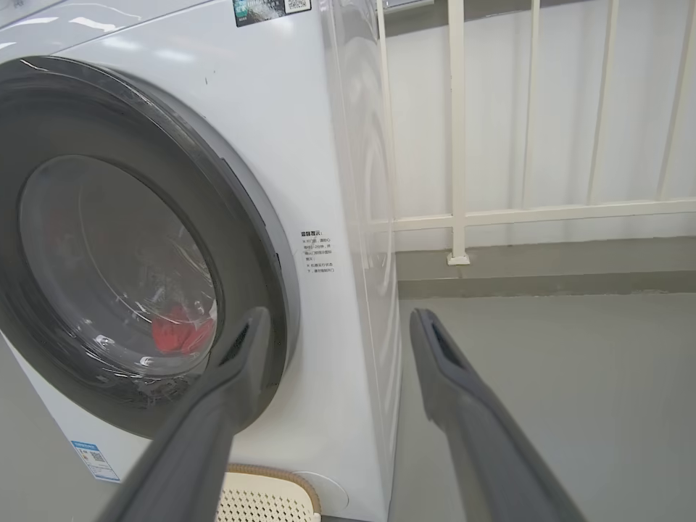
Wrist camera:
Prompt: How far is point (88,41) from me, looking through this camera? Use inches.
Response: 13.2 inches

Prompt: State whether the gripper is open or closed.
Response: The gripper is open.

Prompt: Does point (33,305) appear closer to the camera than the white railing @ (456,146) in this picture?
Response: yes

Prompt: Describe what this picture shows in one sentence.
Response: A gripper's two dark fingers reach toward a white front-loading washing machine with a red item inside, next to a pale railing and a grey floor.

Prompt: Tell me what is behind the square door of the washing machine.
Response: The door is round; a red item is inside.

